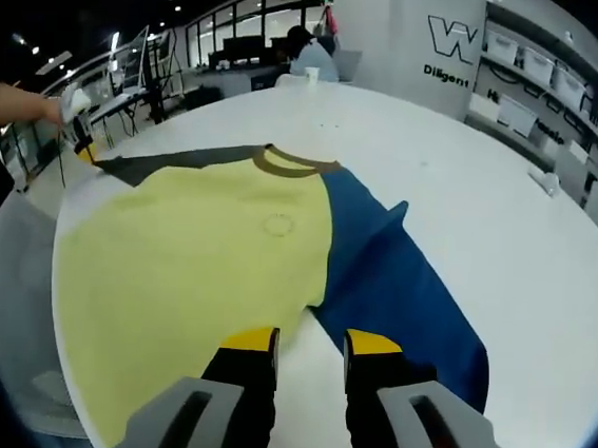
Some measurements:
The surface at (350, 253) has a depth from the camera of 19.5cm.
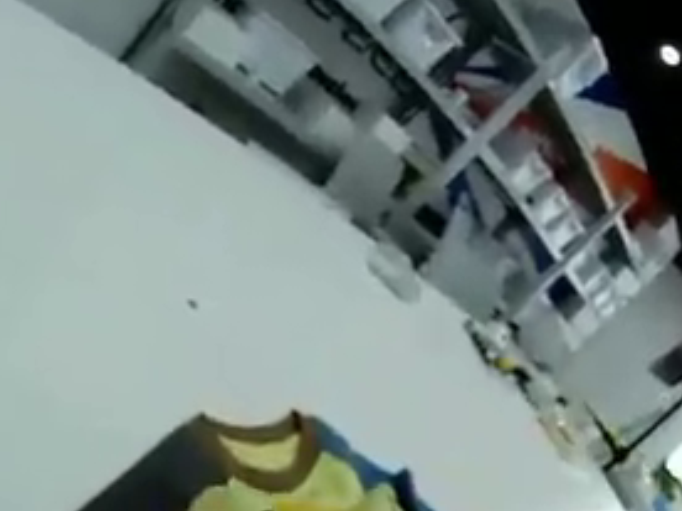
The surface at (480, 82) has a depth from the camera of 316.1cm.
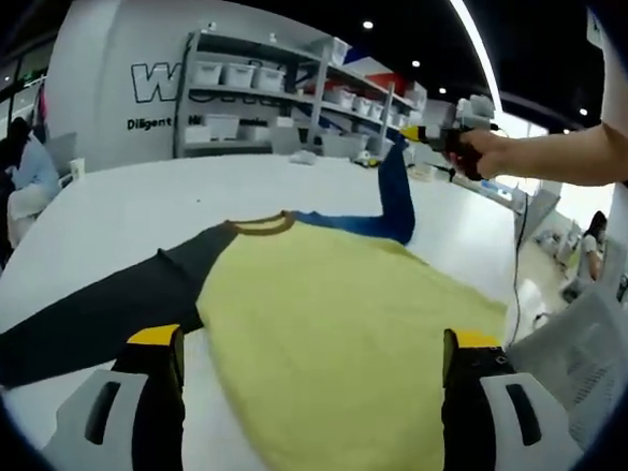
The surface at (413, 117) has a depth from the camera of 421.8cm.
